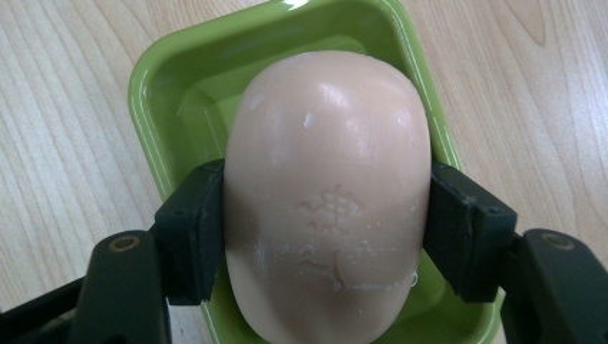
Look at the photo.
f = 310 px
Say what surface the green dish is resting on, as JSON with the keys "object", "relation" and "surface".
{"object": "green dish", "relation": "on", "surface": "light wood-grain table"}
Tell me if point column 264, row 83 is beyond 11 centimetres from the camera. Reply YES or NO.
NO
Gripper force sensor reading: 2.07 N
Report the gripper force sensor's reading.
2.07 N
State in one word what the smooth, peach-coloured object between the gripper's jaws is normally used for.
Washing
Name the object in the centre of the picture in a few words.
A peach-coloured soap bar
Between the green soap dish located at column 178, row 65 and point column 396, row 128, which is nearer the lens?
point column 396, row 128
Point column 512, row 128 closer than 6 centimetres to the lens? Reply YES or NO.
NO
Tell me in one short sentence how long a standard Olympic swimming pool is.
A standard Olympic swimming pool is 50 metres long.
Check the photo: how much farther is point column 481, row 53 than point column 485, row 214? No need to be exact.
7 centimetres
